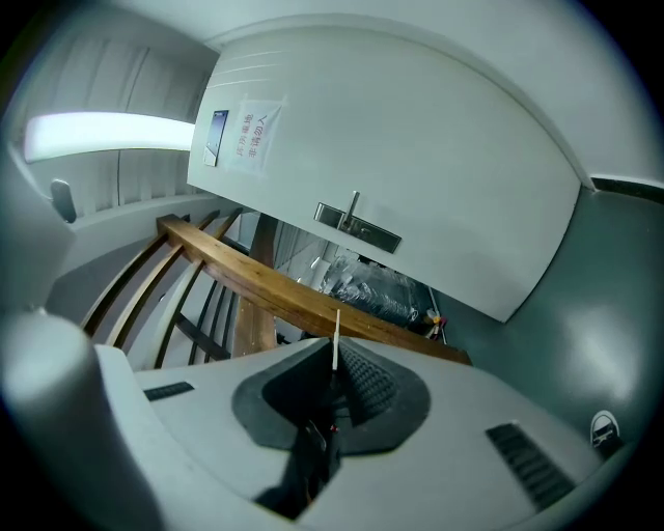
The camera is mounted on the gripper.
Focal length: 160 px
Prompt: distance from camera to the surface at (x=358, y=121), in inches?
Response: Roughly 16.7 in.

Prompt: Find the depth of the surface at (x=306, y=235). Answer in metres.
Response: It's roughly 4.190 m from the lens.

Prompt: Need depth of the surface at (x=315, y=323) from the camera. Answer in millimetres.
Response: It's roughly 709 mm from the lens.

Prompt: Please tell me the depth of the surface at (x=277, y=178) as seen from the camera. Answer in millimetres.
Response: The depth is 575 mm.

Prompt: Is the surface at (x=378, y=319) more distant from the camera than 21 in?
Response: yes

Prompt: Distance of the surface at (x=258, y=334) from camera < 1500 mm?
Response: yes

